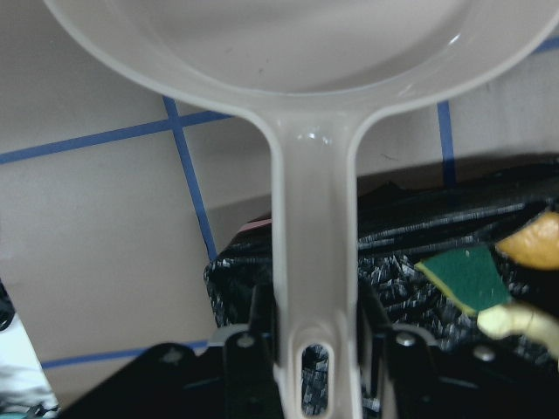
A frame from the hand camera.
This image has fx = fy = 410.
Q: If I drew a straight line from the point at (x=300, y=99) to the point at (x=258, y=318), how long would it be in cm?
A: 10.5 centimeters
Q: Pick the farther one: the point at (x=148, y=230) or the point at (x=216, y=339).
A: The point at (x=148, y=230)
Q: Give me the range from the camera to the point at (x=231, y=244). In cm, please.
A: 33.8 centimeters
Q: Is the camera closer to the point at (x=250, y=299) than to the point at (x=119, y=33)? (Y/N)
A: N
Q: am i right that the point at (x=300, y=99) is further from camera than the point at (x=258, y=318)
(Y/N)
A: Y
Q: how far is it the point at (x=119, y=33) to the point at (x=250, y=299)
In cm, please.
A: 21.6 centimeters
